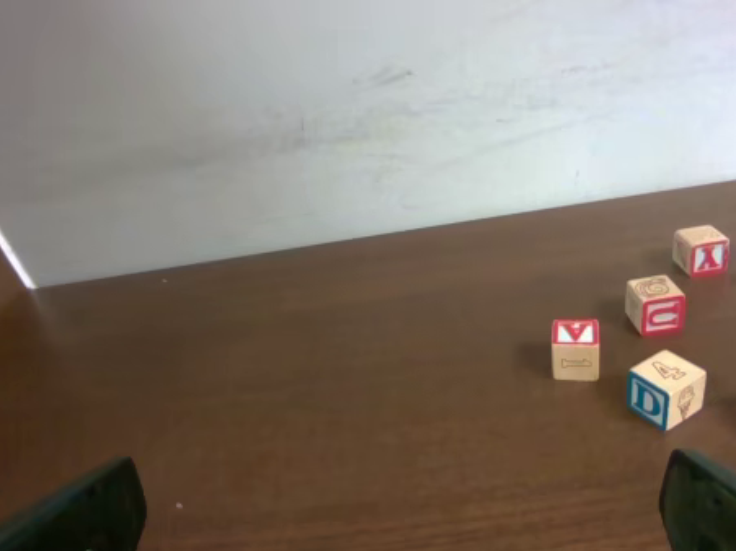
How far does the arm still need to advance before the fingertips are even with the red-faced cube at (656, 302), in cm? Tell me briefly.
The approach depth from the fingertips to the red-faced cube at (656, 302) is about 26.3cm.

what's the side-to-side gap from the fingers to the red-faced cube at (656, 302)
I need it in cm. Tell me briefly.
Taken left-right from the claw, the red-faced cube at (656, 302) is located 17.9cm right.

